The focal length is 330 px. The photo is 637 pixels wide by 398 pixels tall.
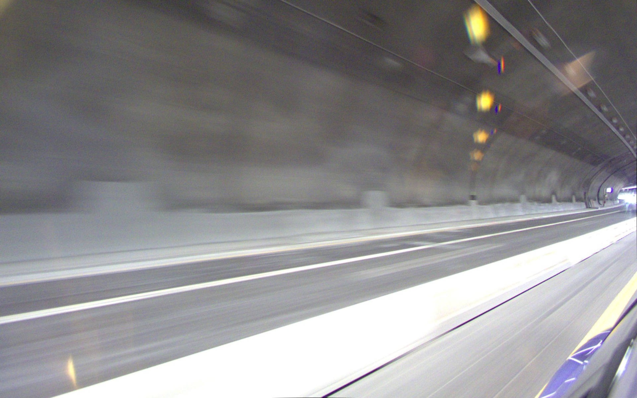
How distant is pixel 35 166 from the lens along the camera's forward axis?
23.4 ft

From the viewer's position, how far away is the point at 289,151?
11.3 m

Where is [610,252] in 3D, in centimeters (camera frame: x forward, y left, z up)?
(881, -794, -148)

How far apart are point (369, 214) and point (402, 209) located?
251cm

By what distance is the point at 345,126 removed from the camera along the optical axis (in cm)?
1252

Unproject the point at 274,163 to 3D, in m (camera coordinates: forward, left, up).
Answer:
(11.05, 1.33, 1.03)

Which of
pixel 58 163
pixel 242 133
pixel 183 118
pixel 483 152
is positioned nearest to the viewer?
pixel 58 163

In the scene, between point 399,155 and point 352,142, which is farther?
point 399,155

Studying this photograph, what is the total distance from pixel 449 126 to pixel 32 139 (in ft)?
52.6

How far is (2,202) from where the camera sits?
6747 millimetres

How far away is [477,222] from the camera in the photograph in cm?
1840

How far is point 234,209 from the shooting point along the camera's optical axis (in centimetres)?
1010

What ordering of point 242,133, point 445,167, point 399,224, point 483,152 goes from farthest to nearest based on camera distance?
point 483,152, point 445,167, point 399,224, point 242,133

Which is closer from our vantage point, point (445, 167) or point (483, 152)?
point (445, 167)

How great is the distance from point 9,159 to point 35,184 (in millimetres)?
649

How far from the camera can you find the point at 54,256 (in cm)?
709

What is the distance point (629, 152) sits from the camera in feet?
141

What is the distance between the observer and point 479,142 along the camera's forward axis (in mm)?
19316

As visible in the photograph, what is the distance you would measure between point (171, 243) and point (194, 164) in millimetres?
2203

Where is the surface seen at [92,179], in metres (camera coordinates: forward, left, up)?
(7.79, 5.25, 0.36)

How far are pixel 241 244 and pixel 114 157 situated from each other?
3.83 metres

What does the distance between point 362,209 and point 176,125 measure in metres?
7.94

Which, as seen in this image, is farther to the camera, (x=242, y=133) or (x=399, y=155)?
(x=399, y=155)
